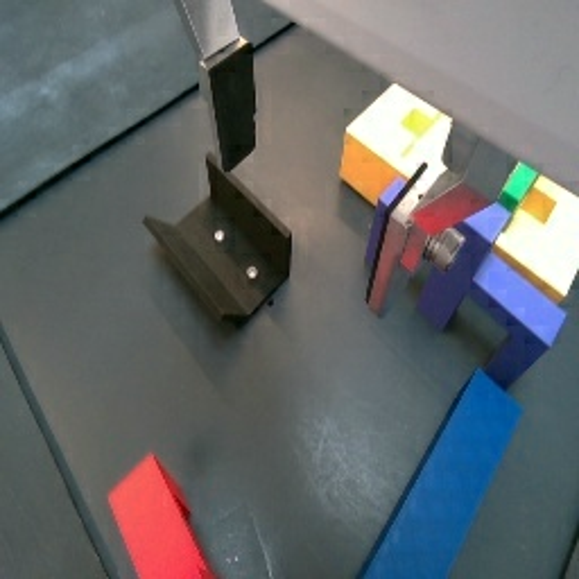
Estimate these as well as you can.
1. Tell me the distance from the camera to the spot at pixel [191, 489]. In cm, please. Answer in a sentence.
In camera coordinates, the spot at pixel [191, 489] has a depth of 27.1 centimeters.
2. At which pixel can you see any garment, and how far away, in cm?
This photo doesn't show any garment.
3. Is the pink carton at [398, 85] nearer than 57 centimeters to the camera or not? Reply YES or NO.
I'd need a view that shows the pink carton, and this one doesn't.
